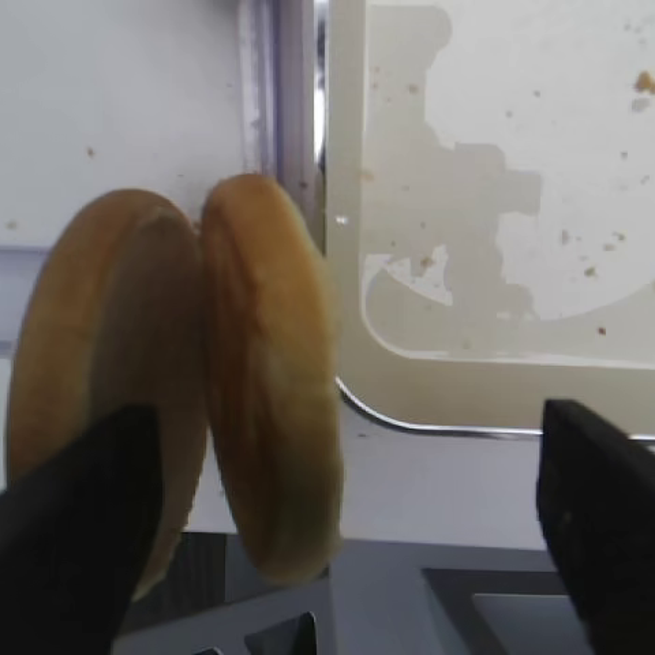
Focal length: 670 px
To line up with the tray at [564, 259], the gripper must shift right.
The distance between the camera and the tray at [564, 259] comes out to 0.19 meters.
